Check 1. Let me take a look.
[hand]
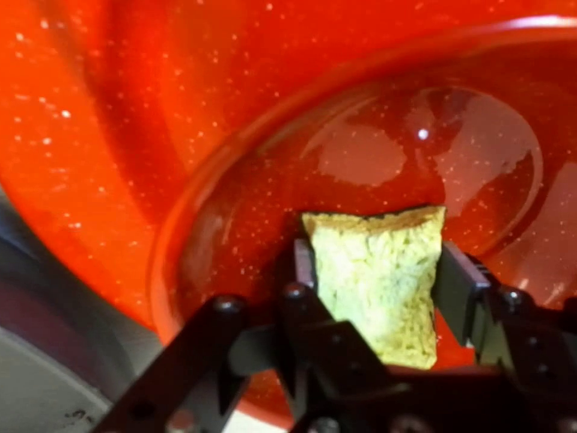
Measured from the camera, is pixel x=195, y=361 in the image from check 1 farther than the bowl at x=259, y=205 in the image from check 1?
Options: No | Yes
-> No
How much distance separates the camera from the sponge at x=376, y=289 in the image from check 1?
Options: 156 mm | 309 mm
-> 156 mm
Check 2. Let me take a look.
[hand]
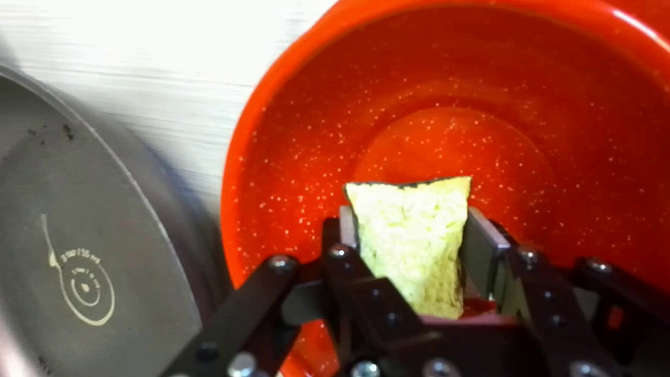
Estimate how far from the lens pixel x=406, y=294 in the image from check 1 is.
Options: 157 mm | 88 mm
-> 157 mm
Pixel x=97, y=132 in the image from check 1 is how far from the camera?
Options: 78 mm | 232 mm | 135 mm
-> 135 mm
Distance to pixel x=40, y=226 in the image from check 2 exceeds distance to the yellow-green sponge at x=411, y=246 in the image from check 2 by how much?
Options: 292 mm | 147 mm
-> 147 mm
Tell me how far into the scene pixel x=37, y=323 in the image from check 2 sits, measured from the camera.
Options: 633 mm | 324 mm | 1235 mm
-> 324 mm
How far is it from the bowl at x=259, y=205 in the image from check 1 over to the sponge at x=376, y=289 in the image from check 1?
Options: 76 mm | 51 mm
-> 51 mm
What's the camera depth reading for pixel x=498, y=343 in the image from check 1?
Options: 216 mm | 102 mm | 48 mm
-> 102 mm
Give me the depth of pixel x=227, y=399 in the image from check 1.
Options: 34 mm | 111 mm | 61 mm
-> 111 mm
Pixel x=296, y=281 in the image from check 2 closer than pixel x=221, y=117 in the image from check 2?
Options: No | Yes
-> Yes
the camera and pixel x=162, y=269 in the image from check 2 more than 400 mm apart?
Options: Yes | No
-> No
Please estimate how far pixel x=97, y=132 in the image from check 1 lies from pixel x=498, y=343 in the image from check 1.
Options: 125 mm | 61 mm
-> 125 mm
